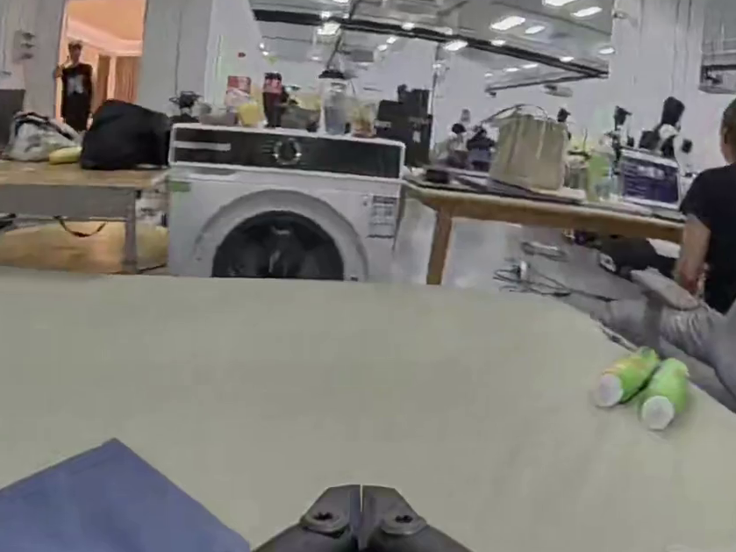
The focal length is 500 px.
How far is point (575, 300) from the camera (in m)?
3.026
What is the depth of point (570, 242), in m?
4.697
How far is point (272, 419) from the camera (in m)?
0.484
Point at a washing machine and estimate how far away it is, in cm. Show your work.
Position in the image: (257, 200)
Edges: (167, 198), (400, 210)
Size in the image = sqrt((400 - 167)^2 + (210 - 198)^2) = 233 px
True size ≈ 58.7 cm
Depth = focal length * true size / size in the image = 500 * 58.7 / 233 = 126.0 cm
